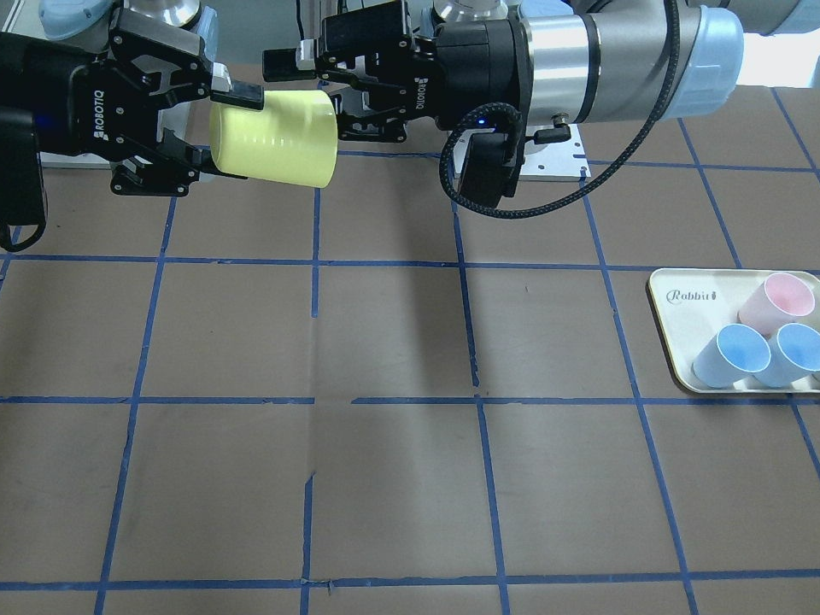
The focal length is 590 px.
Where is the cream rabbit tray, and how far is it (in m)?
(691, 306), 0.954 m
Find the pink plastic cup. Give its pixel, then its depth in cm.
(781, 300), 92.0 cm
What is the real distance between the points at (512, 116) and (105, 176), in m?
0.821
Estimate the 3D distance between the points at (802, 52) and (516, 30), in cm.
293.1
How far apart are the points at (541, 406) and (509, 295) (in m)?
0.188
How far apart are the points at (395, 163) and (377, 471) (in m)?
0.566
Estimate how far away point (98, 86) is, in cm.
40.4
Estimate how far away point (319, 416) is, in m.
0.840
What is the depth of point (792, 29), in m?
0.491
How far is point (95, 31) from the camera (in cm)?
90.0
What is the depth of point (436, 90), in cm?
43.4
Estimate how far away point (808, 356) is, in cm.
86.5
